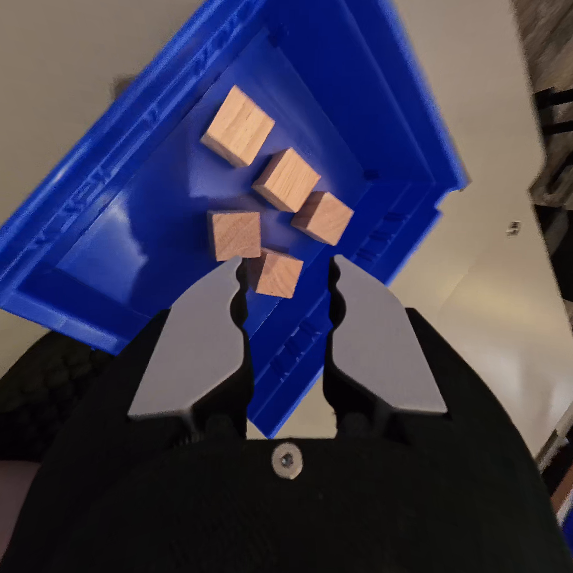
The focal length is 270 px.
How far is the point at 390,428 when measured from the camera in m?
0.065

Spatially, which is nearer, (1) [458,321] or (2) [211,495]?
(2) [211,495]

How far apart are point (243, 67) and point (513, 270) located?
2.116 feet

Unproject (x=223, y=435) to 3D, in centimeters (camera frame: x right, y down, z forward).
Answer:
(-1.4, 3.2, 5.9)

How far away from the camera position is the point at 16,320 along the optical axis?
0.706 ft

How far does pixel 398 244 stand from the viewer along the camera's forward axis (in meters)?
0.242

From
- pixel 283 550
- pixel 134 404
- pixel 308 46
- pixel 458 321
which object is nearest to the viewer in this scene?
pixel 283 550

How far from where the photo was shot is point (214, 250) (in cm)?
22.7

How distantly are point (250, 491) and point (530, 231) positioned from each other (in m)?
0.741

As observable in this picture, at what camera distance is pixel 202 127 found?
221 mm

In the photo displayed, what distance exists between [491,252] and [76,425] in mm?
641

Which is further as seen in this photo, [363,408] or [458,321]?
[458,321]

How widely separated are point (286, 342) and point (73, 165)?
0.678 ft

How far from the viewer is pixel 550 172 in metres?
1.677

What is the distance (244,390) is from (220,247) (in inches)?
6.41

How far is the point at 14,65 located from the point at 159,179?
4.04 inches

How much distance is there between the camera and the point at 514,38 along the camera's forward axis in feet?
1.083

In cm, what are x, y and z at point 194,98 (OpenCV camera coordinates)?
(-6.9, -14.1, 19.5)

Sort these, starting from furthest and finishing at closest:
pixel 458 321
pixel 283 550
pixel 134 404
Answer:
pixel 458 321 > pixel 134 404 > pixel 283 550

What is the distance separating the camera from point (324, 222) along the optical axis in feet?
0.832

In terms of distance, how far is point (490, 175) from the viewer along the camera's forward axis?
39.5 centimetres

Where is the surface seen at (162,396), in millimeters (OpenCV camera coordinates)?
(-30, 27, 68)
